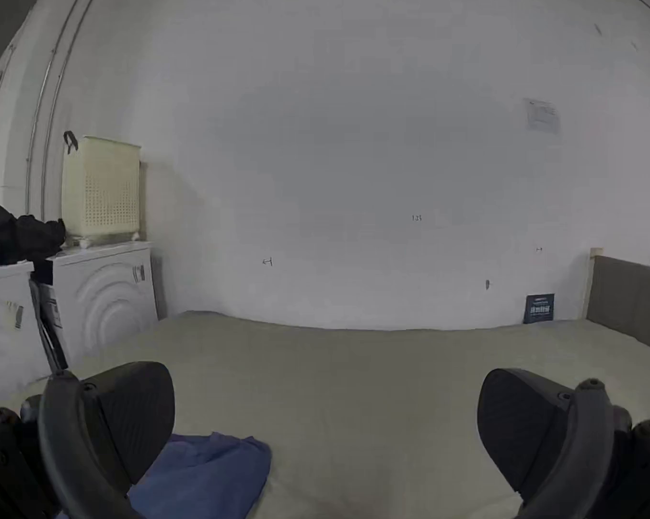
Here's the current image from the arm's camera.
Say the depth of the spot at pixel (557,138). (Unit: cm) about 89.1 centimetres
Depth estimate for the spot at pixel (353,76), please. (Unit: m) about 0.997 metres
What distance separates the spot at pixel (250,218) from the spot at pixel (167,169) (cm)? about 55.5 centimetres
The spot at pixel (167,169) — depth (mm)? about 1200 millimetres
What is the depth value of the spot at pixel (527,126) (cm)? about 91.3 centimetres
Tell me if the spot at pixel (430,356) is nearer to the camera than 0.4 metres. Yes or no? no
